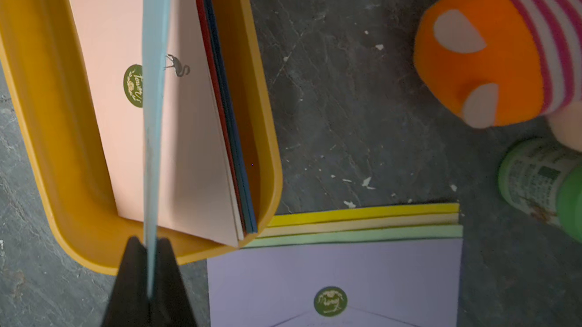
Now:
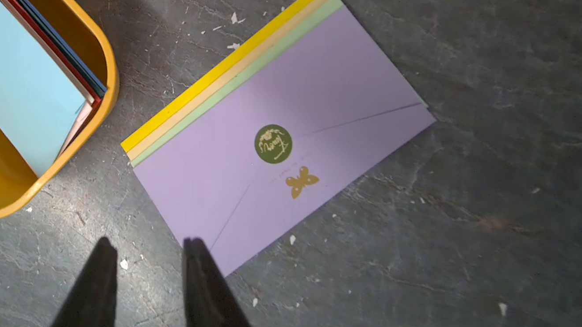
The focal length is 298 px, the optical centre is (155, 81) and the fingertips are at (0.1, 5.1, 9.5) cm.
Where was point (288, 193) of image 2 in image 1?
out of view
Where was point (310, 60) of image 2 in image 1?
[405, 263]
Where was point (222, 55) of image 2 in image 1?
[335, 206]
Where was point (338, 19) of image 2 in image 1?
[450, 243]
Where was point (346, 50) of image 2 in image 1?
[435, 269]
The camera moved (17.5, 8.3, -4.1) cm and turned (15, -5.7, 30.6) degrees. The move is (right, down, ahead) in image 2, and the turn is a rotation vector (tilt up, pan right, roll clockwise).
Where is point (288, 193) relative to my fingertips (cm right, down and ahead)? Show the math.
Same point in image 1: out of view, so can't triangulate
Depth: about 24.7 cm
Right of the camera: about 11.1 cm
Down from the camera: about 8.7 cm
Offset = (right, down, depth) - fingertips = (11.1, 8.7, 24.7) - (0.1, 5.1, 9.5) = (11.0, 3.6, 15.2) cm
Would the fingertips close on that exact spot? no
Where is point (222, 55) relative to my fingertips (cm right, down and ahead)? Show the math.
Same point in image 1: (335, 206)
Lens distortion: small
With the camera's turn undone = (335, 206) rotated by (-15, 5.7, -30.6) degrees = (472, 173)
Disparity in x = 472 - 222 = 250 px
Pixels from centre = 472 - 155 = 317 px
Depth = (focal length * move right - pixels from centre * move ahead) / disparity = (298 * 17.5 - 317 * (-4.1)) / 250 = (5215 - (-1299.7)) / 250 = 6514.7 / 250 = 26.1 cm
Right of the camera: about 5.9 cm
Down from the camera: about -2.1 cm
Offset = (right, down, depth) - fingertips = (5.9, -2.1, 26.1) - (0.1, 5.1, 9.5) = (5.8, -7.2, 16.6) cm
Would the fingertips close on that exact spot? no
